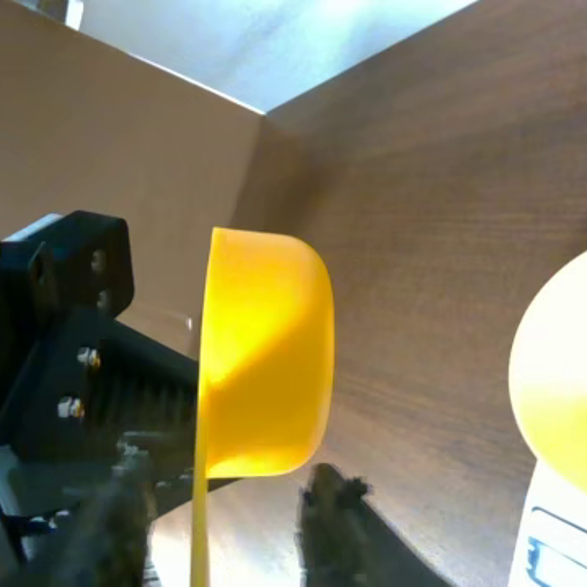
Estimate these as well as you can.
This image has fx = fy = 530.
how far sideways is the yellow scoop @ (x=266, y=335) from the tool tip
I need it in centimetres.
Right 0.8 cm
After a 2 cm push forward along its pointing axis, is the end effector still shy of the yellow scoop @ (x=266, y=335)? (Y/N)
Y
